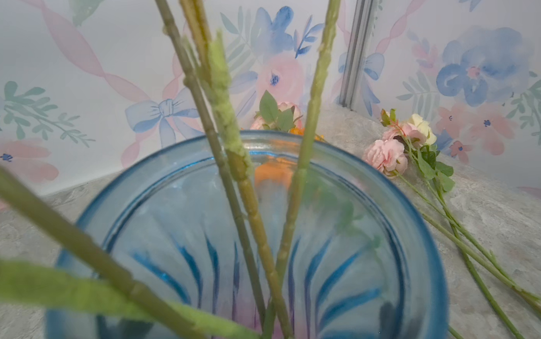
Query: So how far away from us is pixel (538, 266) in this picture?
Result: 0.331 meters
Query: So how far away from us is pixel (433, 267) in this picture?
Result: 0.069 meters
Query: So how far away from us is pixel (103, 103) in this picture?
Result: 0.427 meters
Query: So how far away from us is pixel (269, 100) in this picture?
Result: 0.487 meters
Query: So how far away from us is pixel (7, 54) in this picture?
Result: 0.338 meters
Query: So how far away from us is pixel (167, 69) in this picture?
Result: 0.464 meters
